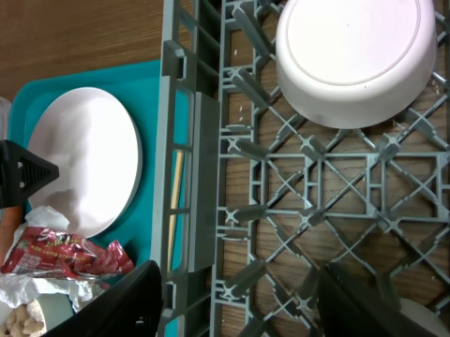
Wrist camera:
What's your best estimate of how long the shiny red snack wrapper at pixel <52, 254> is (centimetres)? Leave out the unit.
12.7
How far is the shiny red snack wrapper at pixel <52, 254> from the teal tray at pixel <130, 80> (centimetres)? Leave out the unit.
22.1
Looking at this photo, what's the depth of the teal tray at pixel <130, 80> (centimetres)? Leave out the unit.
37.5
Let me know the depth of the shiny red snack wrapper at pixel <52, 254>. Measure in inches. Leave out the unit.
13.3
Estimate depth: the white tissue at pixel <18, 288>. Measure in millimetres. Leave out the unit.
314
